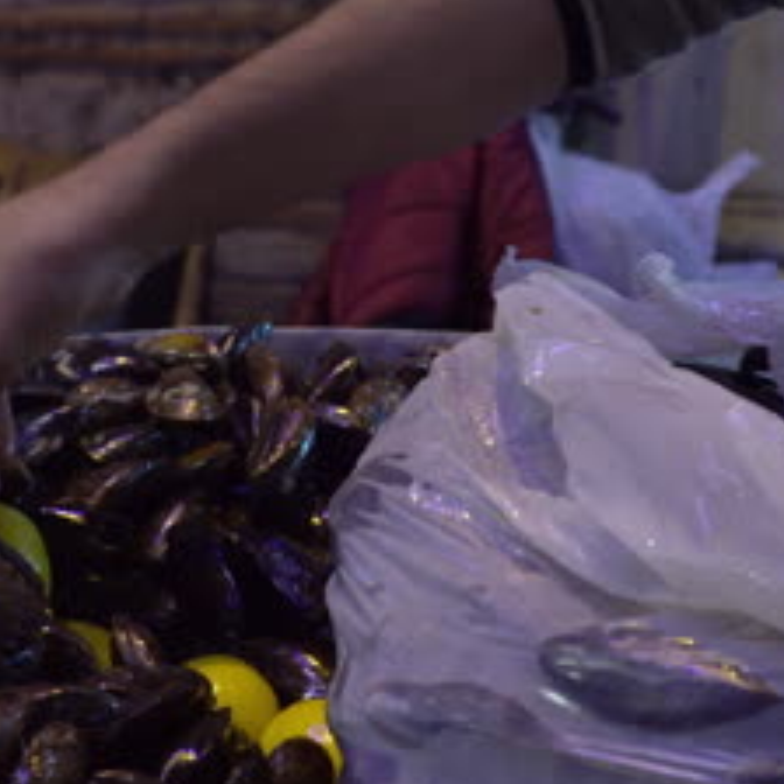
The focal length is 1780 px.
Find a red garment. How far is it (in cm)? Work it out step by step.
Pixel: (432, 239)
Edges: (292, 323), (540, 173)
Size in pixels = √((540 − 292)² + (323 − 173)²) = 290 px
Real size ≈ 25.0 cm
Depth = focal length × real size ÷ size in pixels = 1780 × 25.0 ÷ 290 = 153.4 cm
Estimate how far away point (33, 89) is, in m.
2.17
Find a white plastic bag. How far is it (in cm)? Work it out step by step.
Pixel: (635, 215)
Edges: (544, 180), (775, 271)
Size in pixels = √((775 − 544)² + (271 − 180)²) = 248 px
Real size ≈ 21.4 cm
Depth = focal length × real size ÷ size in pixels = 1780 × 21.4 ÷ 248 = 153.6 cm
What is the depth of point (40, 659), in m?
0.65
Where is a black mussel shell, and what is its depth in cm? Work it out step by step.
Pixel: (652, 680)
Edges: (544, 656), (778, 701)
Size in pixels = √((778 − 544)² + (701 − 656)²) = 238 px
Real size ≈ 7.1 cm
Depth = focal length × real size ÷ size in pixels = 1780 × 7.1 ÷ 238 = 53.1 cm
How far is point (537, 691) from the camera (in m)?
0.54
